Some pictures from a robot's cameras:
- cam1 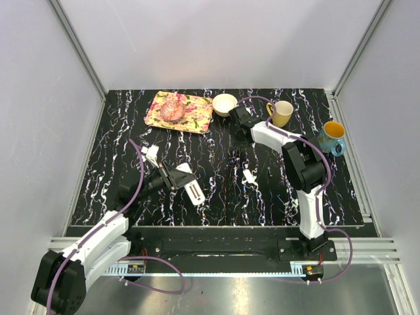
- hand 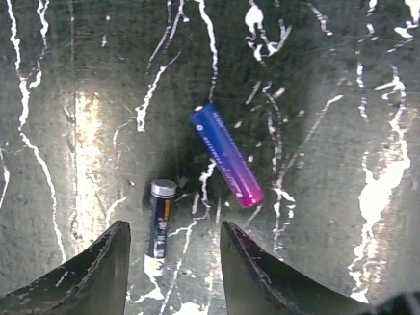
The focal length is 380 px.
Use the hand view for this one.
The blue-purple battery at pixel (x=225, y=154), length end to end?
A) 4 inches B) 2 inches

B

